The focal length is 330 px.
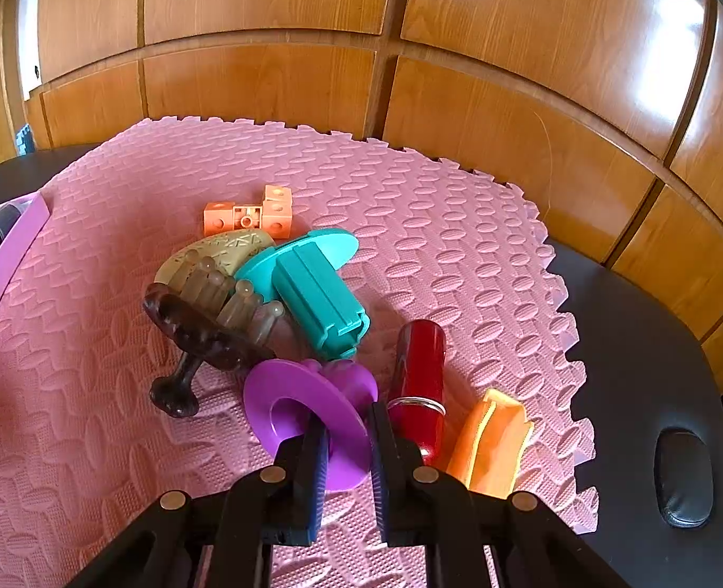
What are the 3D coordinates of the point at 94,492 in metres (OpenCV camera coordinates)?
(-0.122, 0.087, 0.089)

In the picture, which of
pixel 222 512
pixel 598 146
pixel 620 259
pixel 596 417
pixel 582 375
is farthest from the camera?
pixel 620 259

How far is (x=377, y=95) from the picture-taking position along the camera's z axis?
13.66 inches

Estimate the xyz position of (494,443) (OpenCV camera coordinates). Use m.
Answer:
(0.060, 0.064, 0.124)

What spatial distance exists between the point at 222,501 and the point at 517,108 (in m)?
0.429

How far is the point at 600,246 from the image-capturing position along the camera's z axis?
15.29 inches

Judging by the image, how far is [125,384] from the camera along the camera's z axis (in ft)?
0.429

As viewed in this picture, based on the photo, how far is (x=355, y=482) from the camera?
10.2cm

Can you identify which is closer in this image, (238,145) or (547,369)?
(547,369)

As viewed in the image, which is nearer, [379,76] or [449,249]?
[449,249]

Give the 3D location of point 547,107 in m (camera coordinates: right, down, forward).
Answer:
(0.221, -0.226, 0.296)

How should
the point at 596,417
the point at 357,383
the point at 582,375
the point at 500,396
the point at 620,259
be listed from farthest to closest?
1. the point at 620,259
2. the point at 582,375
3. the point at 596,417
4. the point at 500,396
5. the point at 357,383

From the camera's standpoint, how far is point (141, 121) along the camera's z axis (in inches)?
15.06

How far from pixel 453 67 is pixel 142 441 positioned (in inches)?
16.95

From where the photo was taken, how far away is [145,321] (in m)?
0.159

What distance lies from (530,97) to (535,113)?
0.068 ft

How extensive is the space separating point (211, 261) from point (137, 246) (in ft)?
0.447

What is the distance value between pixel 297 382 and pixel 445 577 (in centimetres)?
7.2

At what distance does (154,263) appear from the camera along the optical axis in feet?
0.621

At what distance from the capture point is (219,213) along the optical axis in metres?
0.196

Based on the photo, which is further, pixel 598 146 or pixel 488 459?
pixel 598 146

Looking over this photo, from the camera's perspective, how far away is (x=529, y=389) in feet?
0.566

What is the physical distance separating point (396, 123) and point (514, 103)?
0.147 metres
